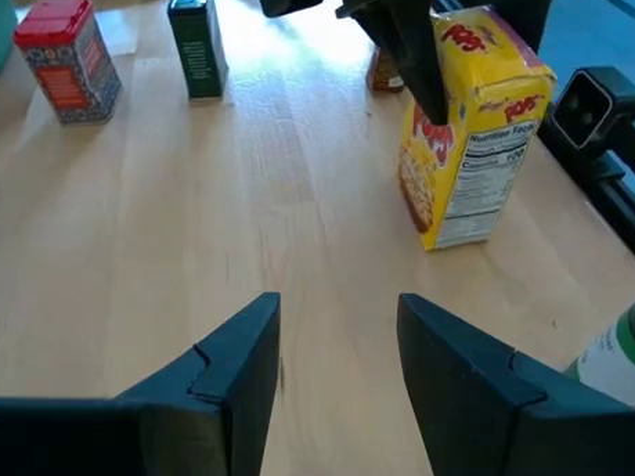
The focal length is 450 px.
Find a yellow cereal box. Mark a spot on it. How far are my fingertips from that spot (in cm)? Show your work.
Where the fingertips would meet: pixel (337, 312), depth ≈ 11.0 cm
Yellow cereal box: pixel (462, 155), depth ≈ 22.2 cm
Ahead = object depth - fingertip depth = 22.2 - 11.0 = 11.2 cm
Right of the fingertips ≈ 7.3 cm
Down from the fingertips ≈ -5.8 cm
Straight-line distance = √(ahead² + right² + down²) = √(11.2² + 7.3² + (-5.8)²) = 14.6 cm
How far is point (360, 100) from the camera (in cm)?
39.6
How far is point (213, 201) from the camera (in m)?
0.325
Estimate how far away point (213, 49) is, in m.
0.371
